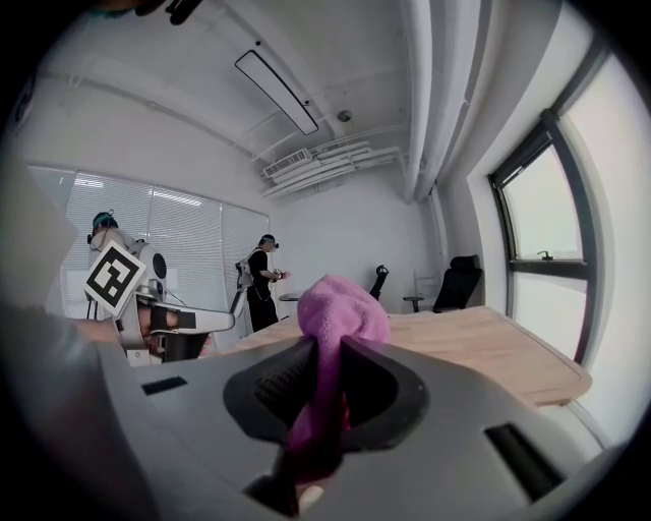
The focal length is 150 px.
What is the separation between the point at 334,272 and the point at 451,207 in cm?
210.4

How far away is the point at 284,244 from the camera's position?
10.741 ft

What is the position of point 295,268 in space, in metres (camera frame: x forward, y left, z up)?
(3.148, 0.690, -0.122)

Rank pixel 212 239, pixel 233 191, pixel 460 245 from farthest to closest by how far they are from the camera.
pixel 233 191 → pixel 212 239 → pixel 460 245

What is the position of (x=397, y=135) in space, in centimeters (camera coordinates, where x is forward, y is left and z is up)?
(200.9, -113.1, 209.6)

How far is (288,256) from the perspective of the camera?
10.574 feet

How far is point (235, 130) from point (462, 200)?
11.215ft

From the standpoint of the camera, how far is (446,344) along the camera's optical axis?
0.468 m

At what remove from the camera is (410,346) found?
52.0 centimetres

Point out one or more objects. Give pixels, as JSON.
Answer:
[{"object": "purple cloth", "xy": [341, 306]}]

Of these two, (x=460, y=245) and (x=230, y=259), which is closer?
(x=460, y=245)

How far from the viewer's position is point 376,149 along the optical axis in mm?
2169

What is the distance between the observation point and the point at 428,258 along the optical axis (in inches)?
85.83

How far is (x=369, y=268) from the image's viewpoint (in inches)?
100.85

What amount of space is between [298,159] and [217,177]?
141.6 centimetres

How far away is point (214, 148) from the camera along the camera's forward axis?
1927 millimetres

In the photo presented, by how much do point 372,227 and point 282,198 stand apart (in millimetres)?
2179
